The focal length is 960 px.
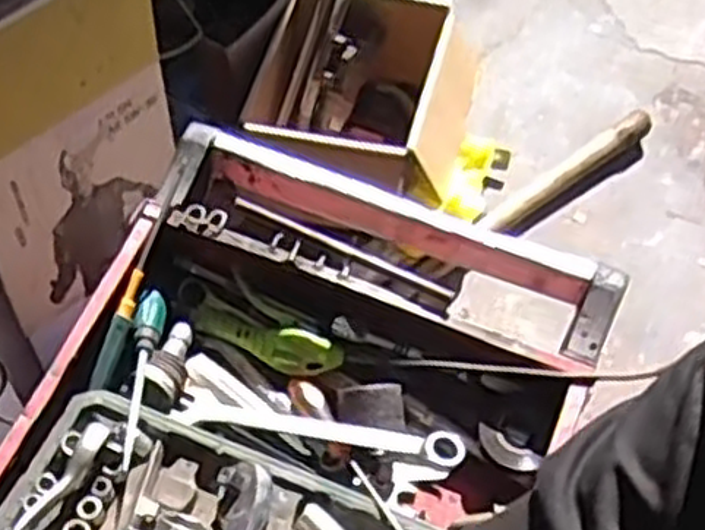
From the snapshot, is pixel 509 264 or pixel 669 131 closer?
pixel 509 264

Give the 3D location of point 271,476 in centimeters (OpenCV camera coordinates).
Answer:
(-5.9, 15.5, 69.1)

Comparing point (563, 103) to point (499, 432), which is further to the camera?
point (563, 103)

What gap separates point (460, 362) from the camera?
0.758 m

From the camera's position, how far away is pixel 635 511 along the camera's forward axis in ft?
1.364

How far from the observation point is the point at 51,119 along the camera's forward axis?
127.1 centimetres

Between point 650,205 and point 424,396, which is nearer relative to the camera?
point 424,396

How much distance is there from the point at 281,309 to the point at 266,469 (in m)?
0.147

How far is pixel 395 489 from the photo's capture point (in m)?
0.749

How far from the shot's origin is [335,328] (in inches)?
30.03

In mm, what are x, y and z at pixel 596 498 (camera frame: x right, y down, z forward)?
(108, 104, 428)

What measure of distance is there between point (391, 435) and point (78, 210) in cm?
80.7

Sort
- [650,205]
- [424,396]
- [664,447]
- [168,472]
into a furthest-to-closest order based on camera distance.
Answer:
[650,205] > [424,396] > [168,472] > [664,447]

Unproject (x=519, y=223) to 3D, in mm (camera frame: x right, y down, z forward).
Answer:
(306, -70, 1847)

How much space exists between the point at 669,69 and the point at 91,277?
125.4cm

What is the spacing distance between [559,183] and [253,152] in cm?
110.5

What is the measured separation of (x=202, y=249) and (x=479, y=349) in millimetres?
237

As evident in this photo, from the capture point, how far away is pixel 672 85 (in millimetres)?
2034

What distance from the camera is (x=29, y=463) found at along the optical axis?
68.2 cm

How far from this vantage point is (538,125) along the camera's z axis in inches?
76.30

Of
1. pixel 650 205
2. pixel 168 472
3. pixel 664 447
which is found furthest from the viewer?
pixel 650 205

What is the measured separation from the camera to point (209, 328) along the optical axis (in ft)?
2.607

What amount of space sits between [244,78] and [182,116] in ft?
0.585
